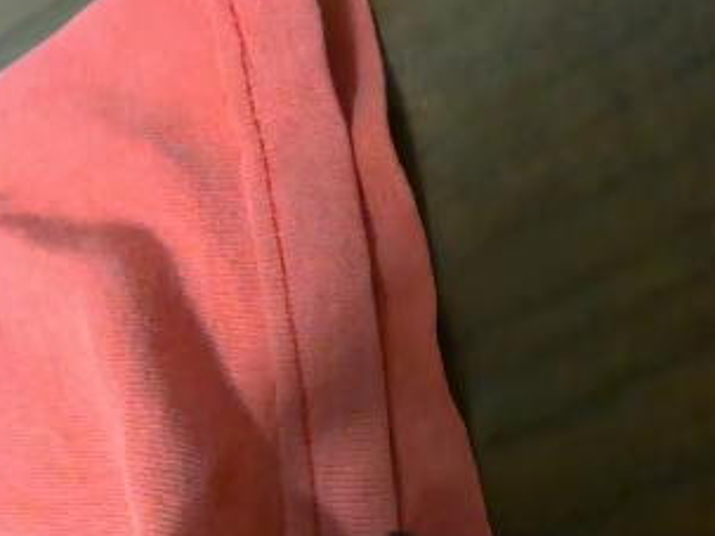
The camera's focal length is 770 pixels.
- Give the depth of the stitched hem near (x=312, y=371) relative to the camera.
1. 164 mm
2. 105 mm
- 2.
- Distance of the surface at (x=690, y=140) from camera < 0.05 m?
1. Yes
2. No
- 2.
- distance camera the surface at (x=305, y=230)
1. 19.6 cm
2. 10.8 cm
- 2.
